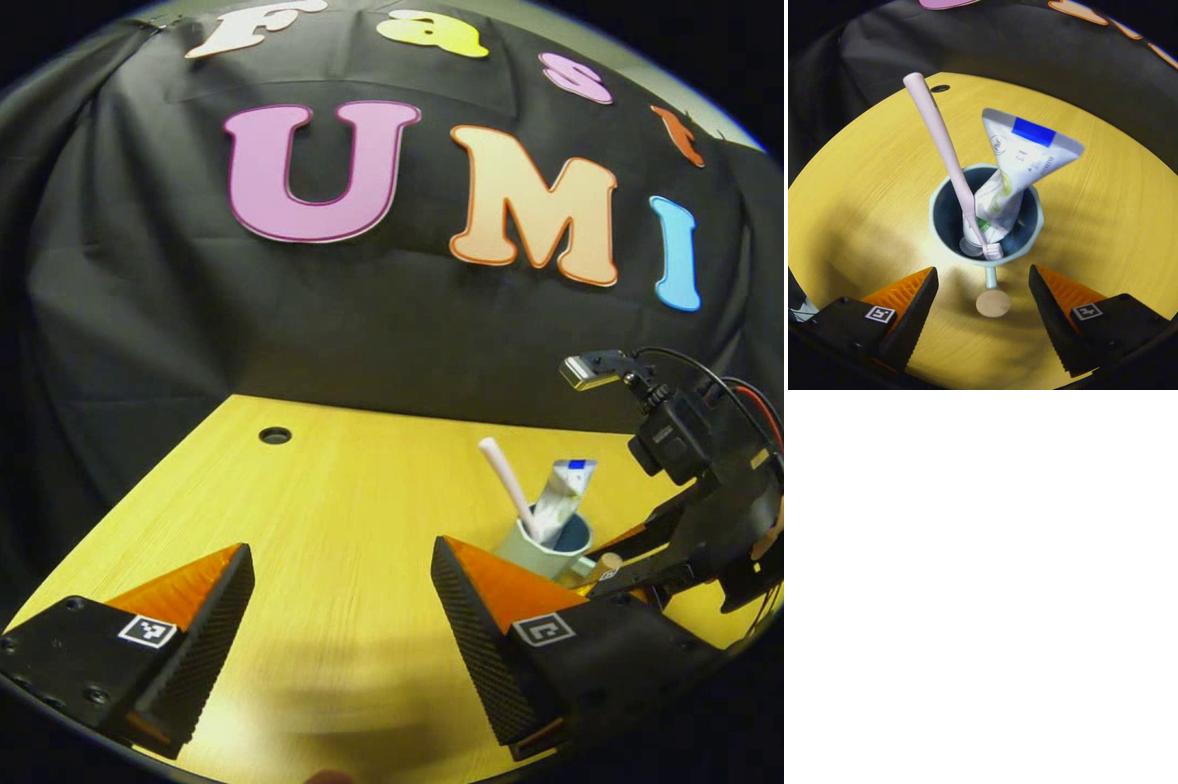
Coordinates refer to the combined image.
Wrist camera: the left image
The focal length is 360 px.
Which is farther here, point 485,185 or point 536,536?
point 485,185

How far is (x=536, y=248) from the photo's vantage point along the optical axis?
1.781 ft

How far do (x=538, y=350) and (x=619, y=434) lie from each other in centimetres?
39.2

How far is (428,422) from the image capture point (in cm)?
69.4

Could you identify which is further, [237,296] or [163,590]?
[237,296]

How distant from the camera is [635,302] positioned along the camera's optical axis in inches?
23.46

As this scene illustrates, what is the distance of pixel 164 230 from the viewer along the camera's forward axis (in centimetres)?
44.8

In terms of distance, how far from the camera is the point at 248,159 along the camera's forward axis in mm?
414

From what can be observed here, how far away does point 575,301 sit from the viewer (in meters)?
0.593

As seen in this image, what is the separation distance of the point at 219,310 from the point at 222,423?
23.2cm

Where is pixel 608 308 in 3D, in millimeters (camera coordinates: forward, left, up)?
(601, -451, 191)

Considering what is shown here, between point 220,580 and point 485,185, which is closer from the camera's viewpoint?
point 220,580

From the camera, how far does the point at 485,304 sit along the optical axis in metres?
0.589

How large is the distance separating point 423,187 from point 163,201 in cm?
44.6

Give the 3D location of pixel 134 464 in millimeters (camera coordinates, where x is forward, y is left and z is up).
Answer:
(606, 567, -186)

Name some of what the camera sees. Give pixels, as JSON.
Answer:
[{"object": "cup", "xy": [536, 549]}]

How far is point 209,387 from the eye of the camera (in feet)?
2.003

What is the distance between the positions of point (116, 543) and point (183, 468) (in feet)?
0.561
